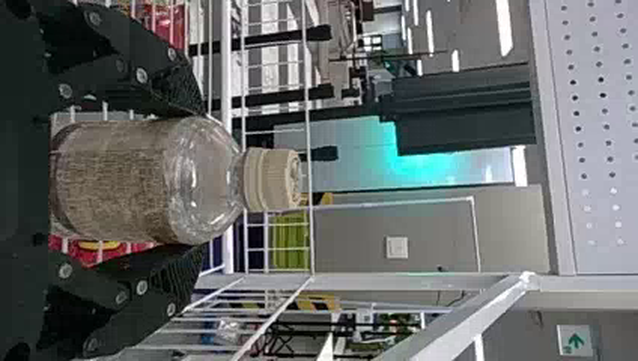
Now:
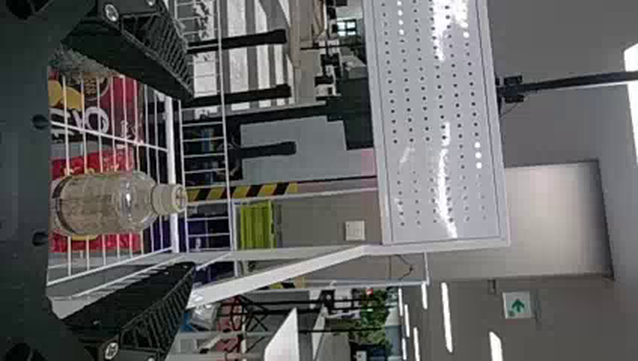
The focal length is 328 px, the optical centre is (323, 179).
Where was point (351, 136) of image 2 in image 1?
[403, 140]
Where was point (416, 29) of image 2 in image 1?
out of view
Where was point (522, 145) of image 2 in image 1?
hidden
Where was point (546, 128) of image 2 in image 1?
hidden
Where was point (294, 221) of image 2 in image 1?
[329, 235]
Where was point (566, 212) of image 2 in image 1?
out of view
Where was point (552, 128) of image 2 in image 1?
hidden
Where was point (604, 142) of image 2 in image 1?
out of view
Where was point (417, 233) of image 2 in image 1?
[618, 261]
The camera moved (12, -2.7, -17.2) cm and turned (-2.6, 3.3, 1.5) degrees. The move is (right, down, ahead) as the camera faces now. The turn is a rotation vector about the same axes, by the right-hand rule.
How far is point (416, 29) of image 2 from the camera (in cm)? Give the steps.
Match in image 1: out of view, so can't triangulate
Depth by eye ≈ 51.8 cm
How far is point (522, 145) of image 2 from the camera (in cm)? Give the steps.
Match in image 1: hidden, so can't triangulate
Depth by eye ≈ 259.8 cm
